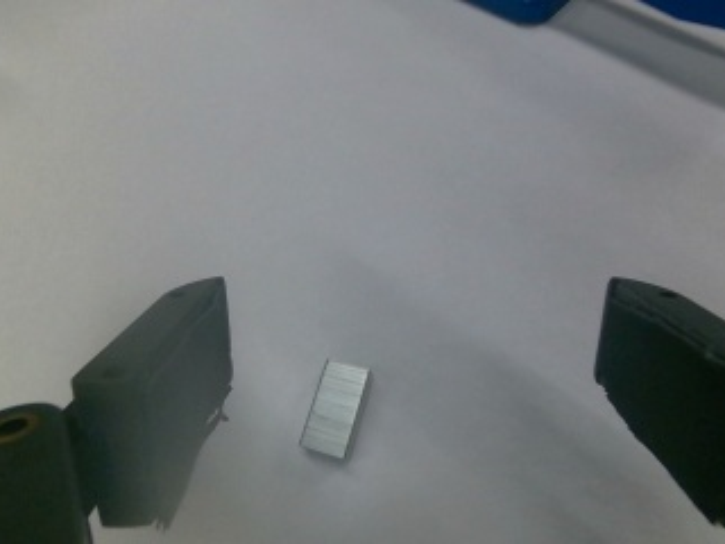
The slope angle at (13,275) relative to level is 0 degrees.
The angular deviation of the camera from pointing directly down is 27 degrees.
